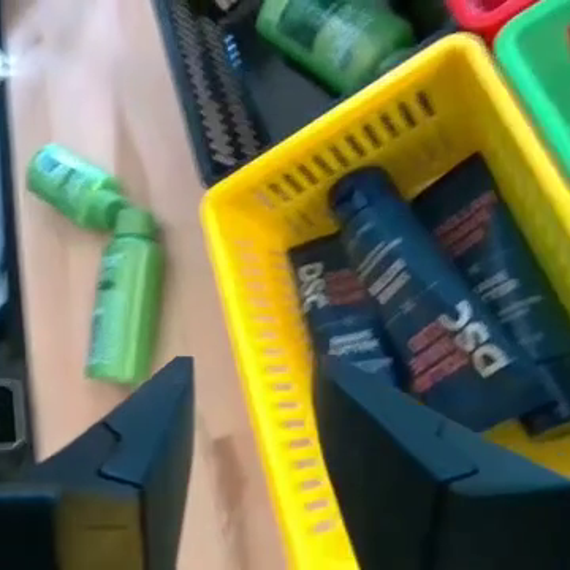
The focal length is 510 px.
Looking at this image, is the green bottle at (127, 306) placed to the right or the left of the black basket at (250, 97)? Answer: left
Given the green bottle, is the black basket at (250, 97) down or up from it in the picture? Answer: up
The cap at (133, 224) won't move. To reach it, does the black basket at (250, 97) go up or down in the image? Answer: down
Estimate the width of the green bottle: is it below 0.7 in? (Y/N) Answer: N
Tell me whether the cap at (133, 224) is left or right of the black basket at (250, 97) in the image. Answer: left
